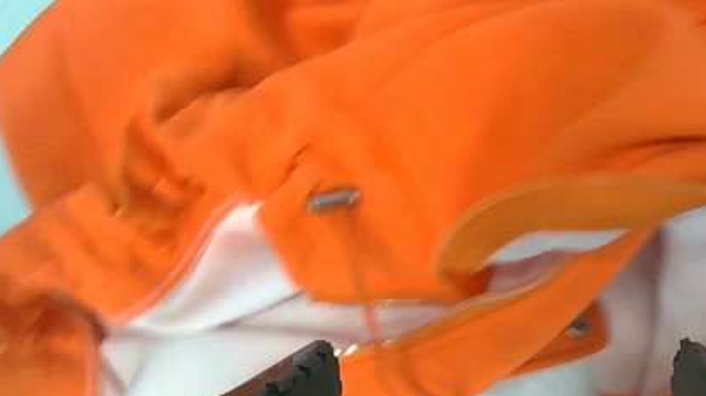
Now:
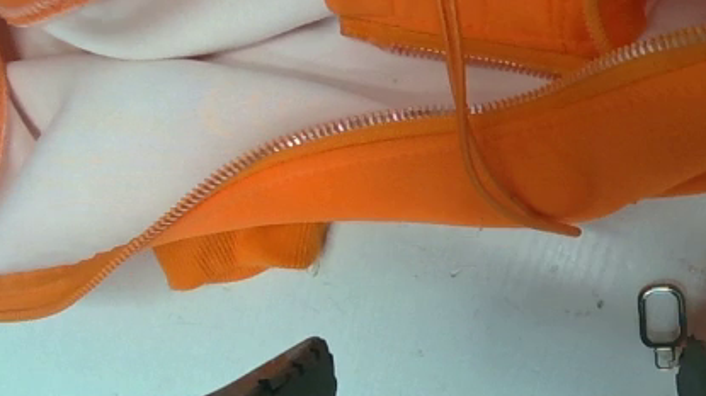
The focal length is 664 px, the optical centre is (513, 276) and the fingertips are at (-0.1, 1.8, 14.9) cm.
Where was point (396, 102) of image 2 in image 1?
[347, 340]
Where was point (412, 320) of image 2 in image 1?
out of view
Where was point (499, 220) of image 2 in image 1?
out of view
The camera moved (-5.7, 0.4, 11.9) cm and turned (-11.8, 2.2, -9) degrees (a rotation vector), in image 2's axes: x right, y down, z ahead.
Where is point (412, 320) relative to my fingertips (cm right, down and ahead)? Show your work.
In image 1: out of view, so can't triangulate
Estimated depth ≈ 26.3 cm
Right of the camera = (x - centre x) · depth / focal length = (412 - 513) · 26.3 / 664 = -4.0 cm
Down from the camera = (y - centre y) · depth / focal length = (320 - 276) · 26.3 / 664 = 1.7 cm
From the fingertips = (right, down, depth) - fingertips = (-4.0, 1.7, 26.3) - (-0.1, 1.8, 14.9) = (-3.9, -0.1, 11.4) cm
Between the fingers? no
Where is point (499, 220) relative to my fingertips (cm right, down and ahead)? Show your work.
In image 1: out of view, so can't triangulate
Estimated depth ≈ 20.5 cm
Right of the camera = (x - centre x) · depth / focal length = (499 - 513) · 20.5 / 664 = -0.4 cm
Down from the camera = (y - centre y) · depth / focal length = (220 - 276) · 20.5 / 664 = -1.7 cm
From the fingertips = (right, down, depth) - fingertips = (-0.4, -1.7, 20.5) - (-0.1, 1.8, 14.9) = (-0.3, -3.5, 5.6) cm
Between the fingers? no
